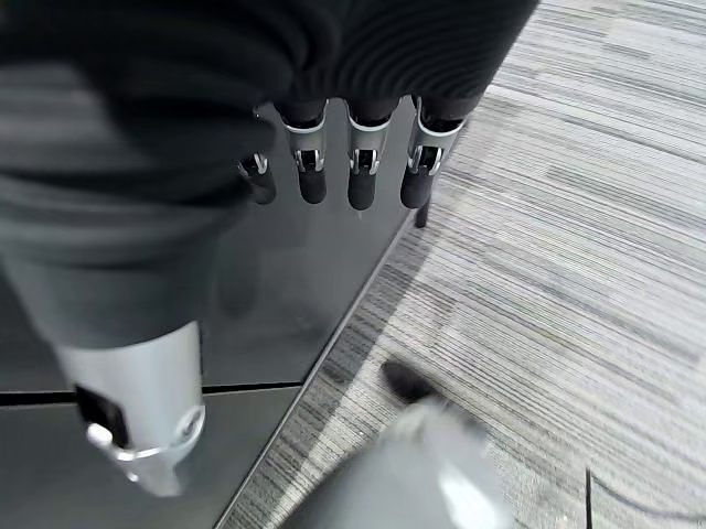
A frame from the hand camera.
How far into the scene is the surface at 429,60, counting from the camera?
6.9 centimeters
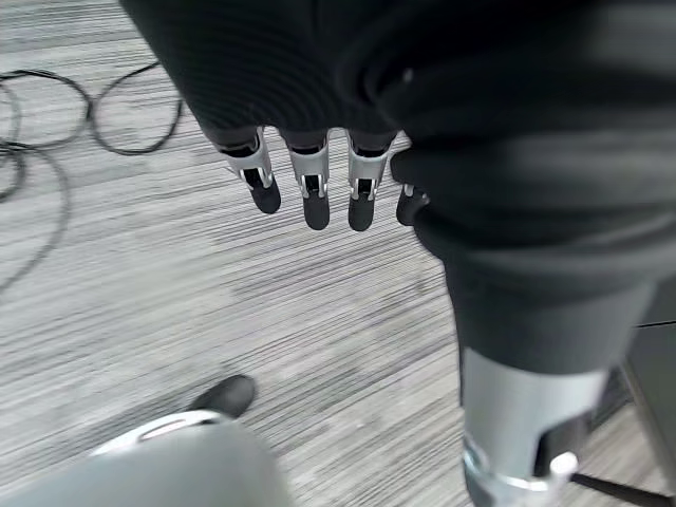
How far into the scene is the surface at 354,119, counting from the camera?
7.4 centimeters
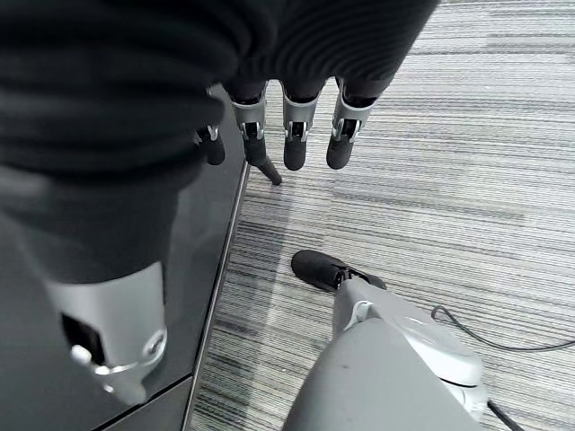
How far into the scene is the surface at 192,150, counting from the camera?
7.0 centimeters
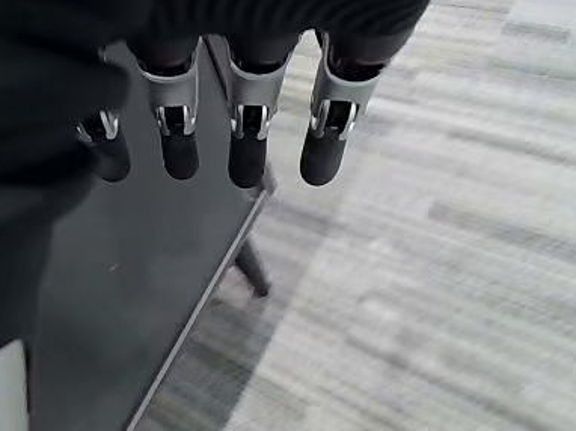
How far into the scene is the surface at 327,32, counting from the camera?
9.6 centimeters
